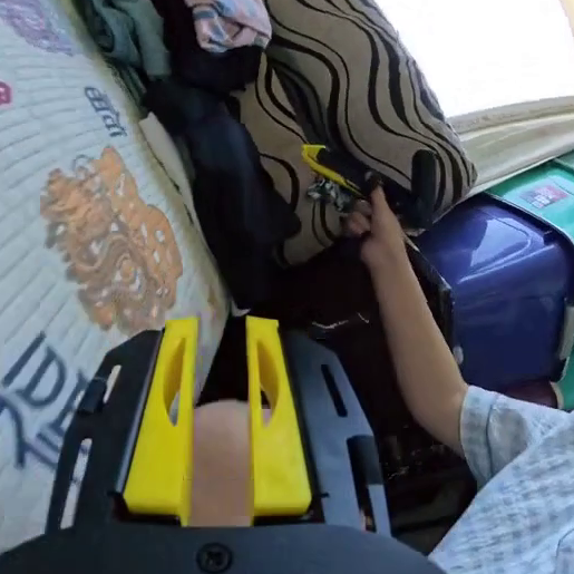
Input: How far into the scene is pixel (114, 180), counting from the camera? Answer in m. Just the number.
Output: 0.267
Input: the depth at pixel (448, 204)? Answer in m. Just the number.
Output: 0.759
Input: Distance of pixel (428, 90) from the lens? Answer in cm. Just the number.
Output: 68.9
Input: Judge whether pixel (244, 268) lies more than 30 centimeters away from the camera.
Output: yes
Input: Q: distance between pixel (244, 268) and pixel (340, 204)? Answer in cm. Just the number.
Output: 39.4
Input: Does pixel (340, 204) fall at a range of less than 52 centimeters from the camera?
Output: no
